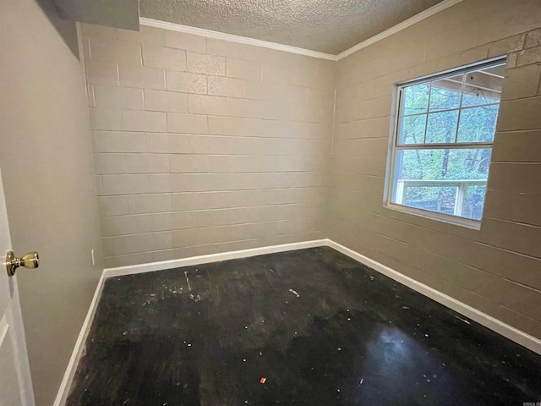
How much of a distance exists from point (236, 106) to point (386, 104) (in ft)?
5.55

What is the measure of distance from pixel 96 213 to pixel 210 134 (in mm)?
1440

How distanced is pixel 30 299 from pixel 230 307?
5.03 feet

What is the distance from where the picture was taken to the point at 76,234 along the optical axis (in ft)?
6.36

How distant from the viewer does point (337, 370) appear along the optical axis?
5.67 ft

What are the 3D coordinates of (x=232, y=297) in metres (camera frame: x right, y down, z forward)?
(-0.36, 0.90, 2.60)

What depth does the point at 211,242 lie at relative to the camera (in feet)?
11.1

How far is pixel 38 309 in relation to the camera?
123 cm

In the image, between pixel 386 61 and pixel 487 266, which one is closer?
pixel 487 266

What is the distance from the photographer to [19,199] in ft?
3.63

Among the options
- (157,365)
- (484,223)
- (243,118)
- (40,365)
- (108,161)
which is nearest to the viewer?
(40,365)

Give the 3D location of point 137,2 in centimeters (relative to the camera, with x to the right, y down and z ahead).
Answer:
(-86, -130, 175)

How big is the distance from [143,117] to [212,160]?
0.84 meters

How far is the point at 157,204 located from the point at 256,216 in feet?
3.99

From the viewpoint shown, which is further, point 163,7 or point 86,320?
point 163,7

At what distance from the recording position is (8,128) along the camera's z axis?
105cm

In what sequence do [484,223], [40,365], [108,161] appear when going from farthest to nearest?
[108,161]
[484,223]
[40,365]

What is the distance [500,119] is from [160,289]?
3263 mm

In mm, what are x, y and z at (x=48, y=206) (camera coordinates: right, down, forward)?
(-1176, 20, 1437)

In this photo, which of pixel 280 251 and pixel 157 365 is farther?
pixel 280 251

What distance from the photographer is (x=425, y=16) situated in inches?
98.0

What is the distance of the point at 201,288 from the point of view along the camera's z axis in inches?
109

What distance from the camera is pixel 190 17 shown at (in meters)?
2.64
